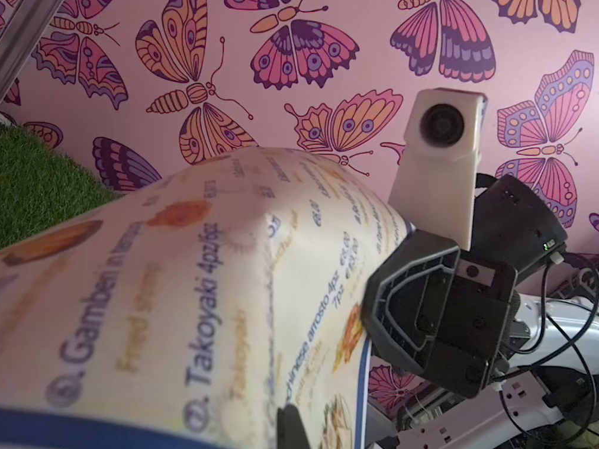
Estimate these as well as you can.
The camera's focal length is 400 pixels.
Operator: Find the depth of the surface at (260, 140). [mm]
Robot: approximately 688mm
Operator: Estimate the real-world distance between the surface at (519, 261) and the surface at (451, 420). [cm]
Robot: approximately 34.0cm
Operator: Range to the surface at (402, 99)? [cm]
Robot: approximately 67.1cm
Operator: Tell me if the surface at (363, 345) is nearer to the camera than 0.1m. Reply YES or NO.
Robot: NO
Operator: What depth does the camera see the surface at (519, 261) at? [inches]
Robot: approximately 11.3in
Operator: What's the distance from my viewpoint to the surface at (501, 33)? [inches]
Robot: approximately 25.2in
